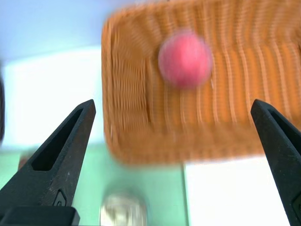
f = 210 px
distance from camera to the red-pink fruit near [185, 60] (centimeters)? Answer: 24.7cm
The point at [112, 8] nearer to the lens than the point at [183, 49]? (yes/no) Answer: No
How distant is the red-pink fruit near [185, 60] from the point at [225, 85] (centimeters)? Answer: 9.0cm
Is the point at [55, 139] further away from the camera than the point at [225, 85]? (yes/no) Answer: No
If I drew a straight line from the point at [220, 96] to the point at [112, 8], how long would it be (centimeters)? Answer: 19.1cm
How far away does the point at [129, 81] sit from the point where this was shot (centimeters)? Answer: 29.6cm
